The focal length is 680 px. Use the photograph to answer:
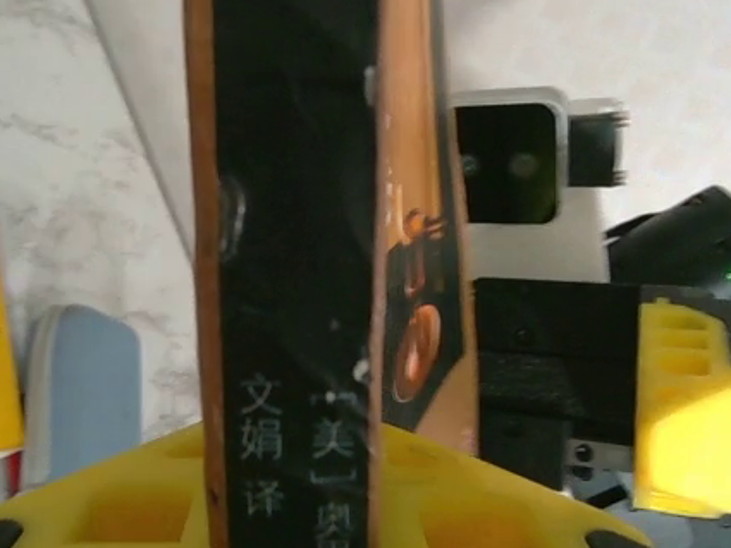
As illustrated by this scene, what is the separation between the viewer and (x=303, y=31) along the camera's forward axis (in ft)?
0.144

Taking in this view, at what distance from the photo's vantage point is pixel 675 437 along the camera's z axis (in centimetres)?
15.3

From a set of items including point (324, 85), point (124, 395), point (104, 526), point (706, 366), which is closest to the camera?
point (324, 85)

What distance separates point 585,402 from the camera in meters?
0.224

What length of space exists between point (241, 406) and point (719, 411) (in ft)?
0.453

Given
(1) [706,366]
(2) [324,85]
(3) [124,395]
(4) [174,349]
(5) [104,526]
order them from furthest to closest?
(4) [174,349] → (3) [124,395] → (1) [706,366] → (5) [104,526] → (2) [324,85]

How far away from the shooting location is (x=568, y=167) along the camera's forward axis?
0.221 metres

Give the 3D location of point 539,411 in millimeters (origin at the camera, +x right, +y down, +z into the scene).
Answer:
(56, 45, 228)

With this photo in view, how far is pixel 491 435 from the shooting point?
0.230 metres

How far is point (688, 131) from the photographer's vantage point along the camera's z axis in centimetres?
61.6

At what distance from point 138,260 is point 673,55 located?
504 millimetres

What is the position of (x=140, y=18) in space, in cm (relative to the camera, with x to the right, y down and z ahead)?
(-23.8, -27.2, 68.1)

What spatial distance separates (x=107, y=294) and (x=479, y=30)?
16.05 inches

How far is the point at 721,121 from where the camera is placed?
0.611 metres

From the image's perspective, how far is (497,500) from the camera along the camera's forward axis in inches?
2.83

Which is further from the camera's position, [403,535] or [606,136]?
[606,136]

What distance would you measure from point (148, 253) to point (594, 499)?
1.439ft

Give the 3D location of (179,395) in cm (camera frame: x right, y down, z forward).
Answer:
(-15.9, 10.4, 56.7)

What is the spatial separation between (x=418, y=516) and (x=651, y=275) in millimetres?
239

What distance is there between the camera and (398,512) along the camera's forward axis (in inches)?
2.68

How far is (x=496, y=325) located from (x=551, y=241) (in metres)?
0.035

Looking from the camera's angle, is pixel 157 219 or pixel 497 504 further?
pixel 157 219

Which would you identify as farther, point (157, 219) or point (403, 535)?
point (157, 219)
